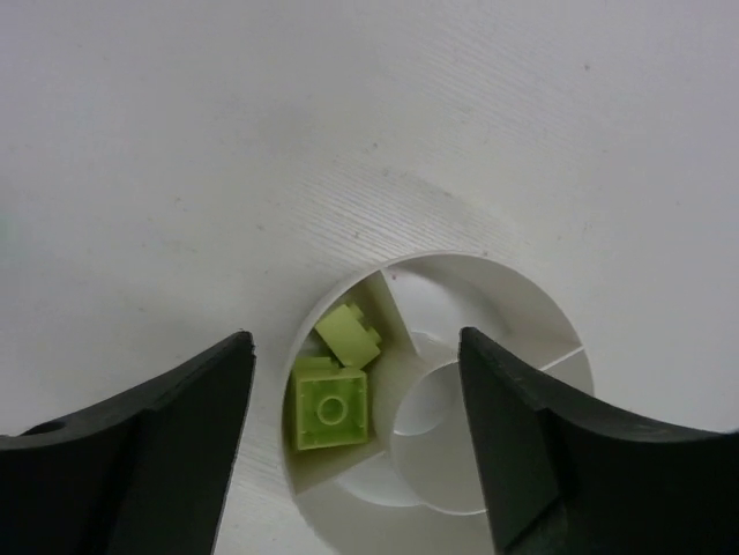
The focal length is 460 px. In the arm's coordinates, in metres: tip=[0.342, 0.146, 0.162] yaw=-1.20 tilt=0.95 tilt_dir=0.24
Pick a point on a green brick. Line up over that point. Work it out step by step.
Green brick: at (352, 340)
Spot straight below the gripper: (337, 331)
Gap right in the picture ≈ 0.007 m
Gap up in the picture ≈ -0.005 m
Picture right, in the arm's axes = (cos(yaw), sin(yaw)) = (cos(-1.20), sin(-1.20)) = (0.362, -0.932)
Picture up, in the arm's axes = (-sin(yaw), cos(yaw)) = (0.932, 0.362)
Move = gap right × picture right + gap up × picture up = 0.007 × (0.362, -0.932) + (-0.005) × (0.932, 0.362) = (-0.002, -0.008) m
New position = tip + move = (0.342, 0.146) + (-0.002, -0.008) = (0.340, 0.138) m
Distance to move = √((-0.002)² + (-0.008)²) = 0.008 m
Lined up already (within 0.02 m)? 0.008 < 0.02, so yes
